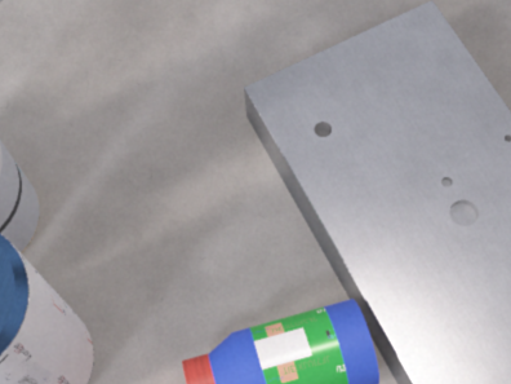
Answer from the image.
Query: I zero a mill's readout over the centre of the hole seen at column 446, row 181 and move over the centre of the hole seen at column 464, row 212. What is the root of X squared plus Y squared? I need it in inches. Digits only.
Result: 0.7
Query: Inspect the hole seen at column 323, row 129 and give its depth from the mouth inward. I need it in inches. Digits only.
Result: 0.4
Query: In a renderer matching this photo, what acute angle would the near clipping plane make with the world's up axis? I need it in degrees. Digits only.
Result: 66
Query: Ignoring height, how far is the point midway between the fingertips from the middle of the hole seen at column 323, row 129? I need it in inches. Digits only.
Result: 7.6
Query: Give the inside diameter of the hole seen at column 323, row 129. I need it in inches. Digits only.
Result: 0.4
